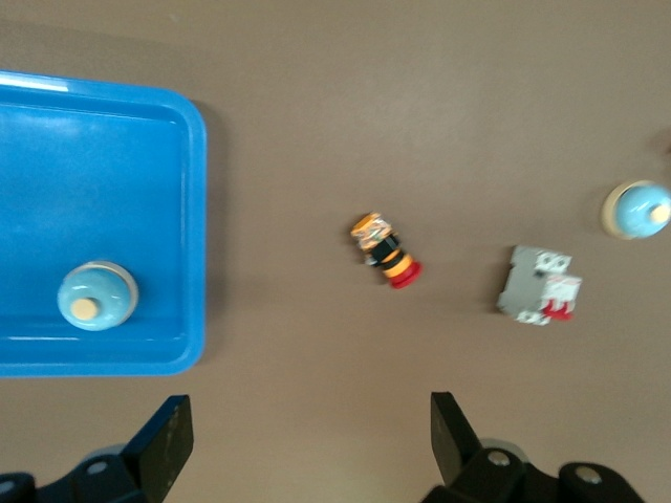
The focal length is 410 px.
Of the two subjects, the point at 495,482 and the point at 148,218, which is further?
the point at 148,218

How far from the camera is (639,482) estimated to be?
57.5 cm

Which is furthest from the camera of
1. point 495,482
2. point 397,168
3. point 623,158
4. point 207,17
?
point 623,158

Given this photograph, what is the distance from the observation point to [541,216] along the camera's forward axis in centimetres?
45.1

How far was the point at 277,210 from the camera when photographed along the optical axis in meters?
0.402

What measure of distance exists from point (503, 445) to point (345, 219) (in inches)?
14.40

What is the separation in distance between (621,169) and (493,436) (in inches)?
13.99

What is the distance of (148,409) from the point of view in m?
0.431

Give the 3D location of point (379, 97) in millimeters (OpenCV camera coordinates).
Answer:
(40, -150, 391)

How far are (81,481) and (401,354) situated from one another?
39.4 centimetres

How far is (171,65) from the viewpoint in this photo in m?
0.356

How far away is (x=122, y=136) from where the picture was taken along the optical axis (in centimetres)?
36.0

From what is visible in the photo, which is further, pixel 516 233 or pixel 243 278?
pixel 516 233

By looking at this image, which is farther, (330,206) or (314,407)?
(314,407)

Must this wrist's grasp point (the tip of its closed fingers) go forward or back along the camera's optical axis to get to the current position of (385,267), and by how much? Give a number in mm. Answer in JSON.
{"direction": "forward", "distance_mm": 242}

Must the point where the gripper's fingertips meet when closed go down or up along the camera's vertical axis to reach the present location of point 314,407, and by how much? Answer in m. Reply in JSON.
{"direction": "down", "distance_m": 0.116}

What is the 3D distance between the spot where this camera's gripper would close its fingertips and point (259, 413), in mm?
322

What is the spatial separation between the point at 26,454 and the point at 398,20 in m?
0.576

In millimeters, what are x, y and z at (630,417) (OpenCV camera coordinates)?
(396, 223, 543)

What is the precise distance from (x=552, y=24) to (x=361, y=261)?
304 millimetres

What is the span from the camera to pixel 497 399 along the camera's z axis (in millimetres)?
501

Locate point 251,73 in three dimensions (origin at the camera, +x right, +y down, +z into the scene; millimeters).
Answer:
(-79, -163, 368)

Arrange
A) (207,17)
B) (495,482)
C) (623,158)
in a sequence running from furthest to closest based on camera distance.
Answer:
1. (623,158)
2. (207,17)
3. (495,482)

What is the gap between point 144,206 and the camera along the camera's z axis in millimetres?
378

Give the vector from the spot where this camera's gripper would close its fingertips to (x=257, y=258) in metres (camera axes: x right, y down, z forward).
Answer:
(-0.070, -0.055, 0.246)

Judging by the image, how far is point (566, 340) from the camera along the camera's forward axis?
0.496 meters

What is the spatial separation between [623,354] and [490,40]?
0.421 m
